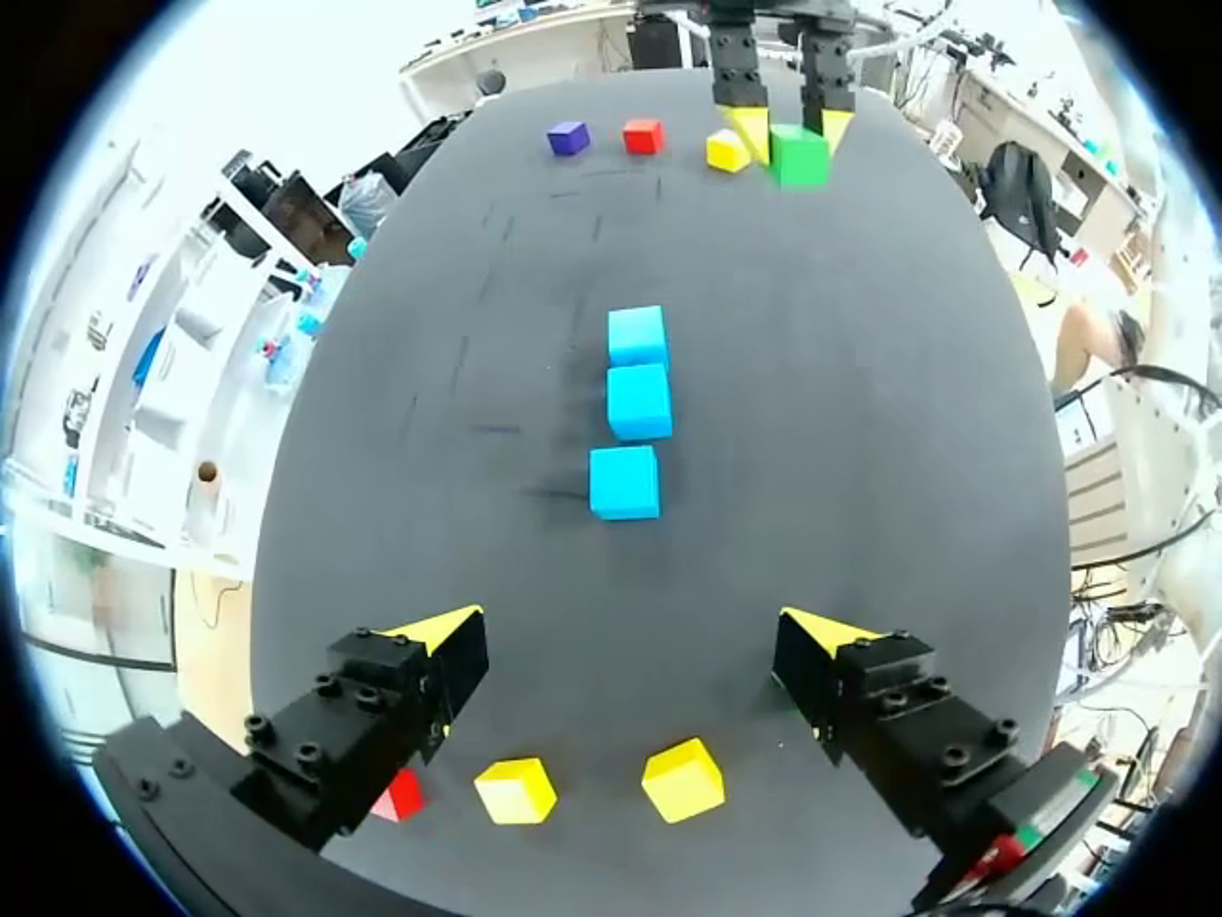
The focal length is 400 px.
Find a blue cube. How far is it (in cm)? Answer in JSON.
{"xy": [621, 472], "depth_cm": 18.9}
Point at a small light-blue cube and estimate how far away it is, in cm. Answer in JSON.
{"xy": [634, 329], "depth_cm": 21.1}
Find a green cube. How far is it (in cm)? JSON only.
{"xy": [799, 151], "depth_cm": 14.3}
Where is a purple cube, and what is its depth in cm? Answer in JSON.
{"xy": [569, 134], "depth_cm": 30.1}
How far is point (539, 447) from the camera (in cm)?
23.3
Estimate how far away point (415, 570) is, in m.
0.223
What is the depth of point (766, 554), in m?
0.196
